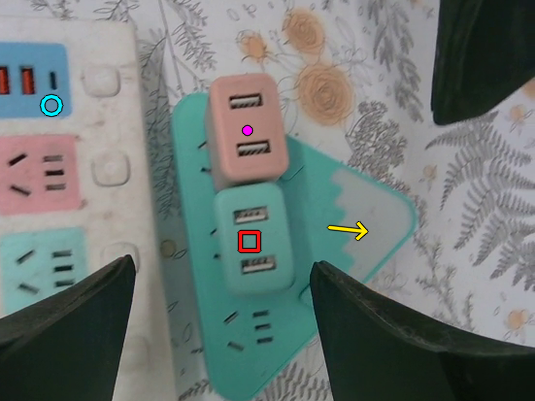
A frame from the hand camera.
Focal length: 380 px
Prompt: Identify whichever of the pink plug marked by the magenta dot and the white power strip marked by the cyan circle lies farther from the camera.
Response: white power strip

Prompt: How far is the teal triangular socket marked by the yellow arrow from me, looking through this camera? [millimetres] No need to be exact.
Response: 190

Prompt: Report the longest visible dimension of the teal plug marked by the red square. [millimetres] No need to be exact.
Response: 39

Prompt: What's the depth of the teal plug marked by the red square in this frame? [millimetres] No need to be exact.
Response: 137

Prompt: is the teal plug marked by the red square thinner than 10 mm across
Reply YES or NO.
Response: NO

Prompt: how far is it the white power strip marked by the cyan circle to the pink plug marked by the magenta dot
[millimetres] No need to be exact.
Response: 91

